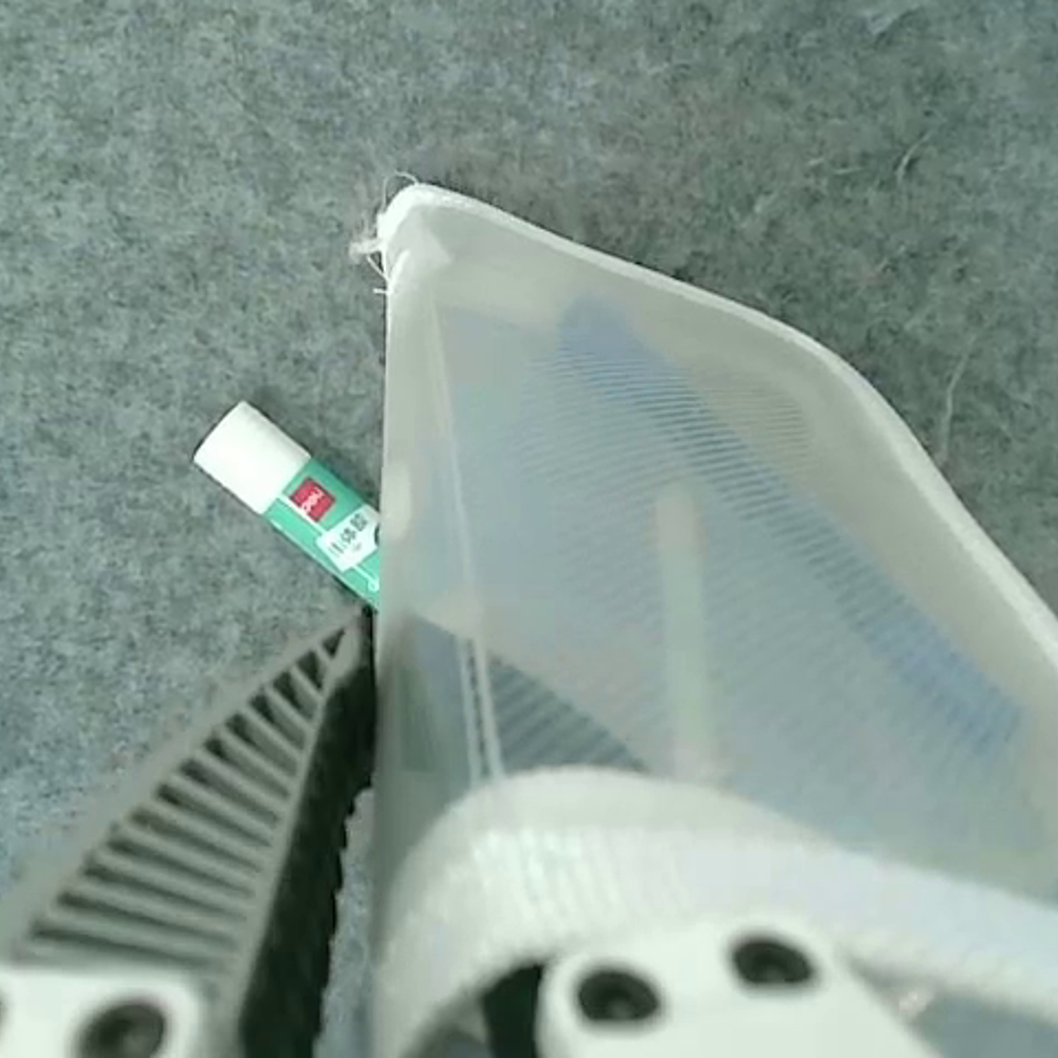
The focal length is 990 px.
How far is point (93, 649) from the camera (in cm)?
25.4
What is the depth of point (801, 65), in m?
0.26
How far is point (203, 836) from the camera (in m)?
0.09
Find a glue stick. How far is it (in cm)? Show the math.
Location: (247, 452)
Endpoints: (282, 532), (331, 472)
Size in the image = sqrt((331 - 282)^2 + (532 - 472)^2) = 77 px
Actual size ≈ 1.9 cm
Distance = focal length * actual size / size in the image = 990 * 1.9 / 77 = 24.4 cm
